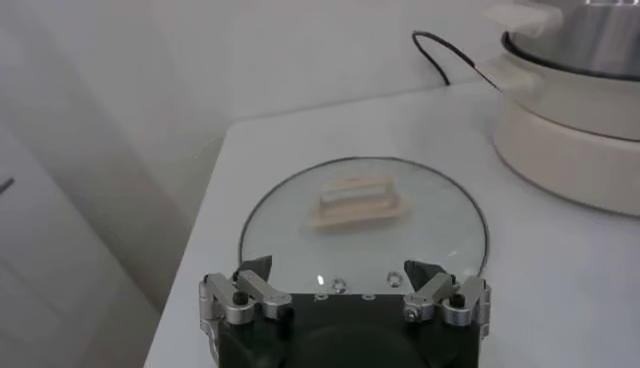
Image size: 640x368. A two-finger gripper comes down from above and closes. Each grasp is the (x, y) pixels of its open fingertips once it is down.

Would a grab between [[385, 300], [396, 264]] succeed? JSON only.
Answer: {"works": true}

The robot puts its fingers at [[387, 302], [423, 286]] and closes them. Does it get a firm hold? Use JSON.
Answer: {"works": false, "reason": "slips"}

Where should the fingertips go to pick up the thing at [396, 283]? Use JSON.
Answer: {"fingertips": [[384, 296], [402, 269]]}

